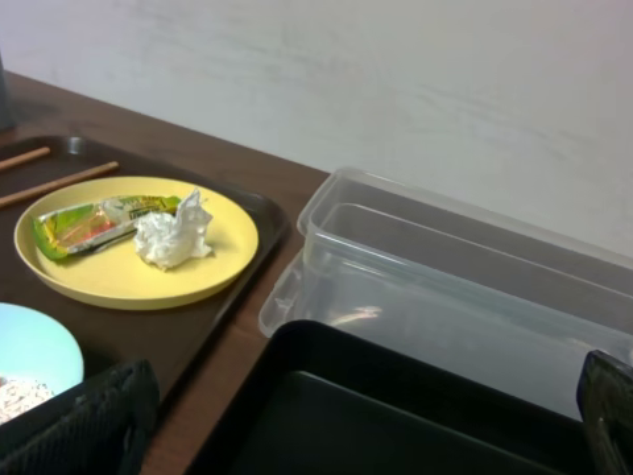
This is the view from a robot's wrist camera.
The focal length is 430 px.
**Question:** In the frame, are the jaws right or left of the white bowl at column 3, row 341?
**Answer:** right

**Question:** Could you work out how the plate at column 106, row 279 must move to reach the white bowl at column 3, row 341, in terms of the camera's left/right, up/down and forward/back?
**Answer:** 0.1 cm left, 2.4 cm down, 9.4 cm back

